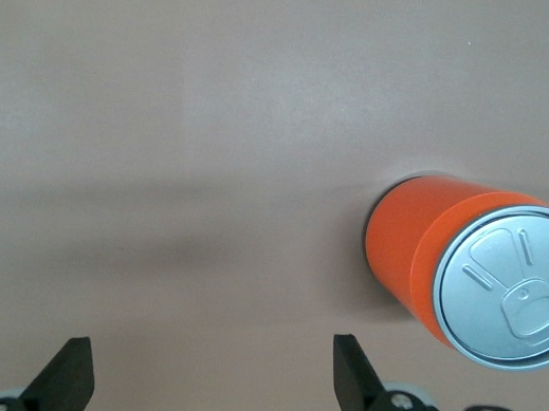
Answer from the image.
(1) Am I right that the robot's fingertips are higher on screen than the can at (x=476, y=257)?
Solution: No
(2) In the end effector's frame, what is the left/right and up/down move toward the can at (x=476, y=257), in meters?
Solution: Right by 0.234 m; down by 0.026 m
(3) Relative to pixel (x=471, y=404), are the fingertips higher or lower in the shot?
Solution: Higher
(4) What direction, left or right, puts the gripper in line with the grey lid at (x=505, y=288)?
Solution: Right
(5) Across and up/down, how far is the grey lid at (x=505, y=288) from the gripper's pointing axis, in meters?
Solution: Right by 0.263 m; down by 0.057 m
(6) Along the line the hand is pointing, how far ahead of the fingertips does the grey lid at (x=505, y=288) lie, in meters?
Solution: Approximately 0.213 m
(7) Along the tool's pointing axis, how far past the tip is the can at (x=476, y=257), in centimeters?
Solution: Approximately 21.4 cm
